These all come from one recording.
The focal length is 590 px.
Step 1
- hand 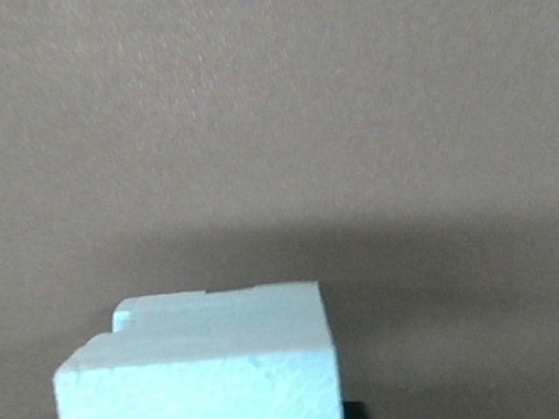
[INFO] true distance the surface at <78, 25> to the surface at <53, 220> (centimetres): 5.7
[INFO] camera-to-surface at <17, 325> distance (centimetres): 17.4
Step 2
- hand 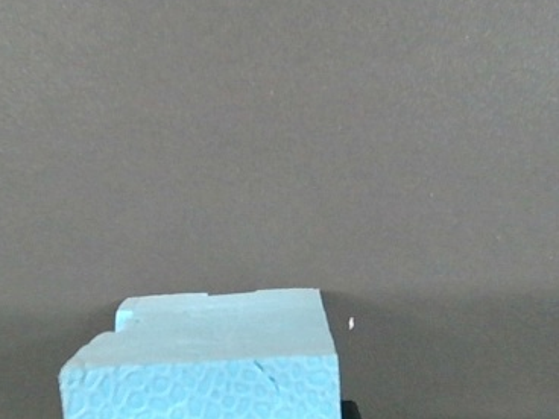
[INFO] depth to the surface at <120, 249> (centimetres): 18.4
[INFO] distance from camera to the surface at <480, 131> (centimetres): 18.5
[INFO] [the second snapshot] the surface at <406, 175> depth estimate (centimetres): 18.8
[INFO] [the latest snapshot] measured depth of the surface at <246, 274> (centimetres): 18.6
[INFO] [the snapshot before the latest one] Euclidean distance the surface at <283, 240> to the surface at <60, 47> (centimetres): 8.5
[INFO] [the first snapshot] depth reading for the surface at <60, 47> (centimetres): 16.9
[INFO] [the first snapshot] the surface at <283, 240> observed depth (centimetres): 17.4
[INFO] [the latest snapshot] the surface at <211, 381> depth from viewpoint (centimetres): 12.3
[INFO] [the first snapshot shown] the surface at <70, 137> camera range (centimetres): 17.1
